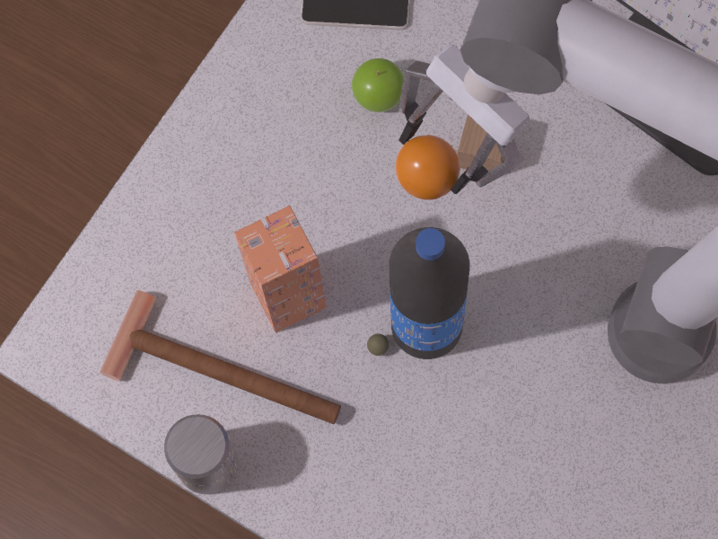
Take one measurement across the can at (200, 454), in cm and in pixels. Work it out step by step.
Actual size ~ 7.1 cm
Opposite edges: (173, 468), (230, 440)
Apparent size = sqrt((230 - 173)**2 + (468 - 440)**2) = 64 px
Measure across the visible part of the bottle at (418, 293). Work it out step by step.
Actual size ~ 8.4 cm
Opposite edges: (389, 293), (466, 293)
Apparent size = 466 - 389 = 77 px
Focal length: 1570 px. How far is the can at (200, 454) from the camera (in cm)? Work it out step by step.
Distance from the camera = focal length * actual size / apparent size = 1570 * 7.1 / 64 = 174.2 cm
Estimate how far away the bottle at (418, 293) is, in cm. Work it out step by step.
Distance from the camera = focal length * actual size / apparent size = 1570 * 8.4 / 77 = 171.3 cm
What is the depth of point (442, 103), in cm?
201.8
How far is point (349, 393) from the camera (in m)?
1.904
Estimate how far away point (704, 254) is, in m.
1.593
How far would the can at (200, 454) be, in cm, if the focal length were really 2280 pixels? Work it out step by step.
Distance from the camera = focal length * actual size / apparent size = 2280 * 7.1 / 64 = 252.9 cm
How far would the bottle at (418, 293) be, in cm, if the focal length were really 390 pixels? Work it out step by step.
Distance from the camera = focal length * actual size / apparent size = 390 * 8.4 / 77 = 42.5 cm
